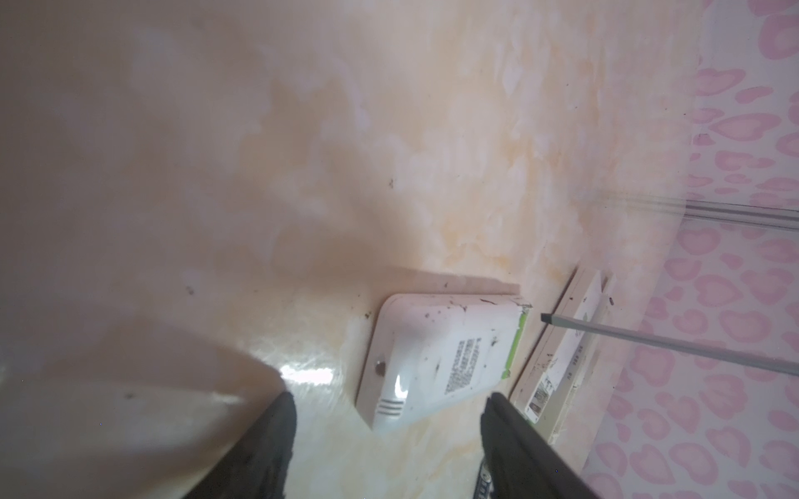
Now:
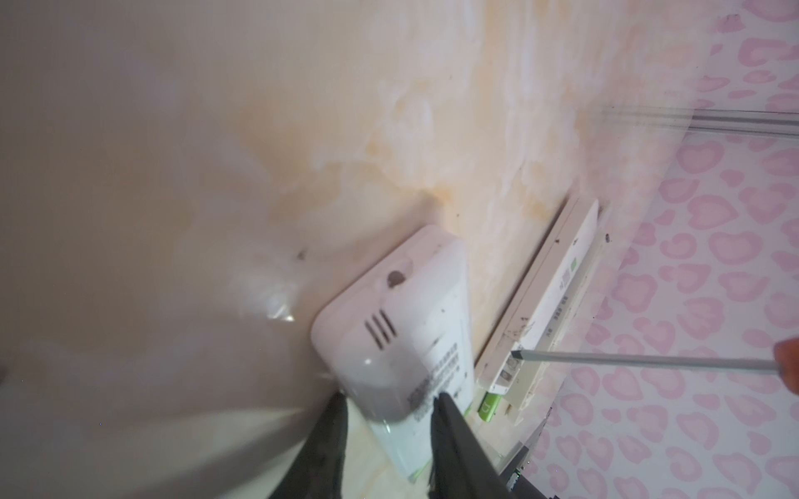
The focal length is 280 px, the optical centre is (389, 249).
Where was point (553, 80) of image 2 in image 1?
[562, 197]
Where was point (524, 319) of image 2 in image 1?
[550, 355]
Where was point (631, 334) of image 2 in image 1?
[654, 408]
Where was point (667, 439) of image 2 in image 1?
out of view
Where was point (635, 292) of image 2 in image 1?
[653, 365]
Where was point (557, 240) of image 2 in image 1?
[571, 297]
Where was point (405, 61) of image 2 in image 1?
[494, 200]
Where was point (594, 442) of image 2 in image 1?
out of view
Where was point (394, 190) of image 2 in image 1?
[483, 257]
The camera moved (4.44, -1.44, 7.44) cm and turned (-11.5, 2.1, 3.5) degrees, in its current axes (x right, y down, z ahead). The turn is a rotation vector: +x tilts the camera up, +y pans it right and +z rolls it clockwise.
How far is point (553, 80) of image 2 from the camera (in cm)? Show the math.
Same point in image 1: (562, 197)
Lens distortion: small, but non-square pixels can throw off triangulation
Estimated depth ≈ 12.1 cm
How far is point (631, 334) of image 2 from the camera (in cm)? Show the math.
Same point in image 1: (654, 408)
Lens distortion: small, but non-square pixels can throw off triangulation
Estimated depth ≈ 67.1 cm
